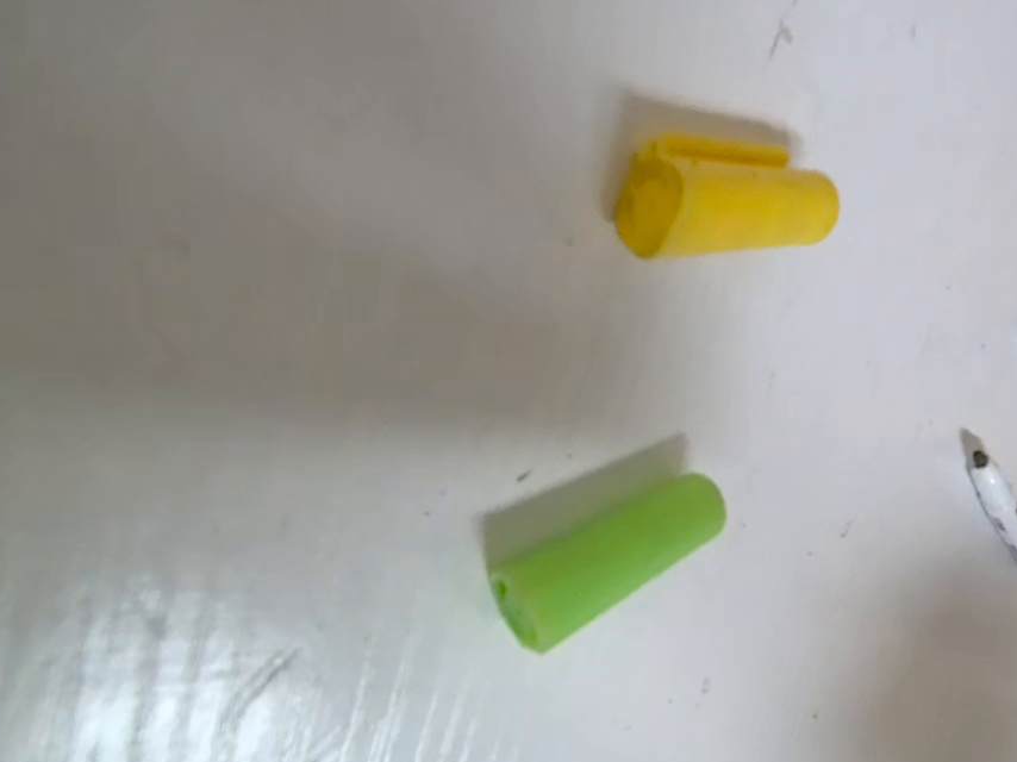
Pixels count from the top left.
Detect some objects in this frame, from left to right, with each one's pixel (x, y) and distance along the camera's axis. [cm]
1. green marker cap: [548, 592], 10.9 cm
2. yellow marker cap: [681, 195], 9.9 cm

